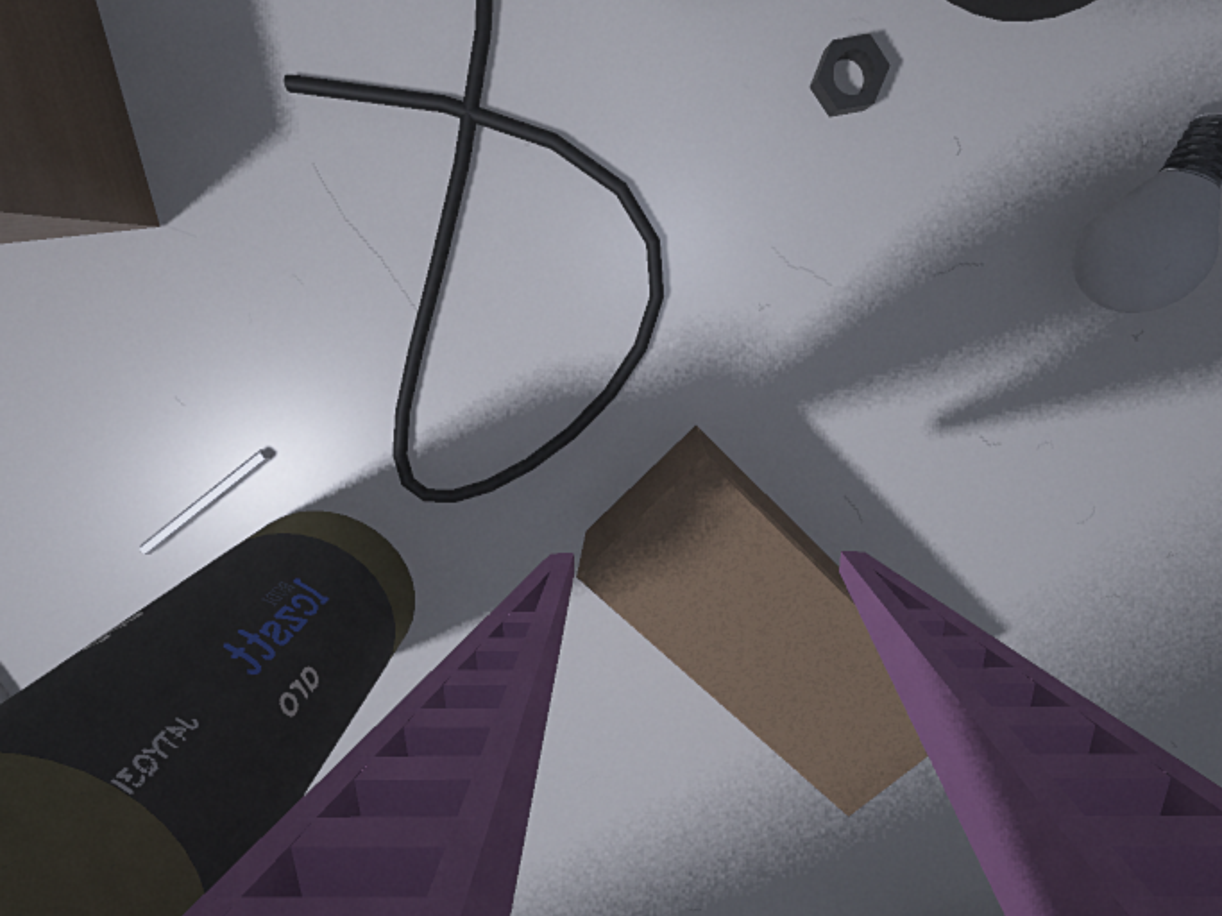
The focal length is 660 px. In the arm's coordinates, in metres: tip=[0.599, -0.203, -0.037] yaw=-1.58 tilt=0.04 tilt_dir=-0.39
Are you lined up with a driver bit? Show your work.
Driver bit: at (204, 501)
Going straight down, the gripper lands at: (698, 525)
Gap right in the picture ≈ -0.118 m
Gap up in the picture ≈ -0.002 m
Picture right, in the arm's axes = (cos(yaw), sin(yaw)) = (cos(-1.58), sin(-1.58)) = (-0.009, -1.000)
Picture up, in the arm's axes = (-sin(yaw), cos(yaw)) = (1.000, -0.009)
Move = gap right · picture right + gap up · picture up = -0.118 · (-0.009, -1.000) + (-0.002) · (1.000, -0.009) = (-0.001, 0.118) m
New position = tip + move = (0.599, -0.203) + (-0.001, 0.118) = (0.598, -0.085) m
Length of the move = √((-0.001)² + 0.118²) = 0.118 m
Lined up (within 0.02 m)? 0.118 ≥ 0.02, so no
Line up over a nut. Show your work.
Nut: at (870, 70)
Going straight down, the gripper lands at: (698, 525)
Gap right in the picture ≈ 0.036 m
Gap up in the picture ≈ 0.089 m
Picture right, in the arm's axes = (cos(yaw), sin(yaw)) = (cos(-1.58), sin(-1.58)) = (-0.009, -1.000)
Picture up, in the arm's axes = (-sin(yaw), cos(yaw)) = (1.000, -0.009)
Move = gap right · picture right + gap up · picture up = 0.036 · (-0.009, -1.000) + 0.089 · (1.000, -0.009) = (0.089, -0.037) m
New position = tip + move = (0.599, -0.203) + (0.089, -0.037) = (0.688, -0.240) m
Length of the move = √(0.089² + (-0.037)²) = 0.096 m
Lined up before moving (within 0.02 m)? 0.096 ≥ 0.02, so no
